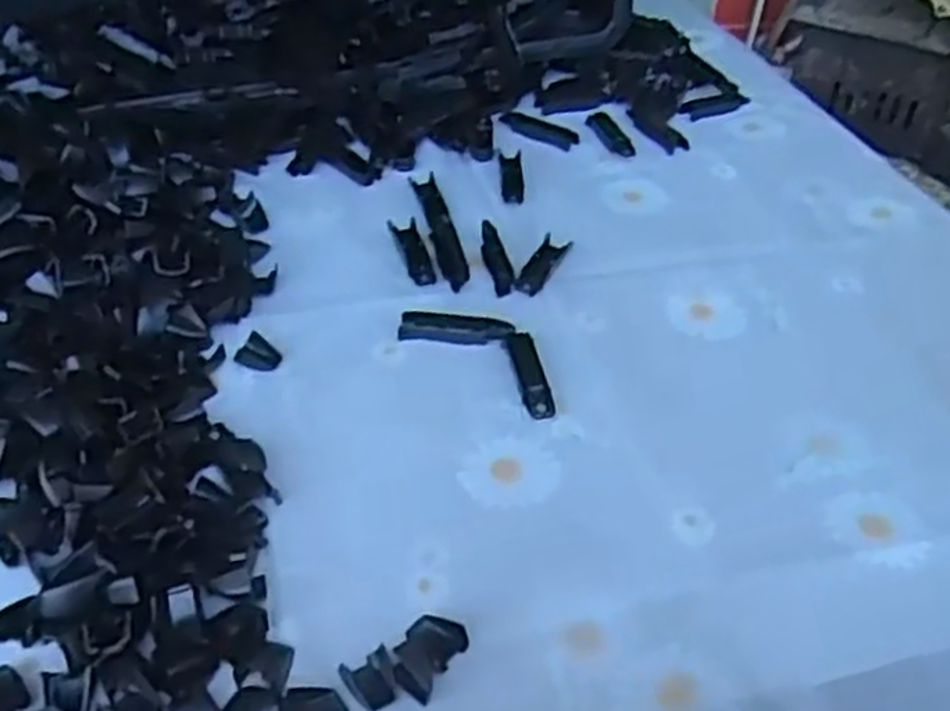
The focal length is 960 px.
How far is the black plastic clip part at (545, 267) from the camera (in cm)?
59.1
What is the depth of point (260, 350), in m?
0.52
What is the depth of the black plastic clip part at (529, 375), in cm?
51.9
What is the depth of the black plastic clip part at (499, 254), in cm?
59.5
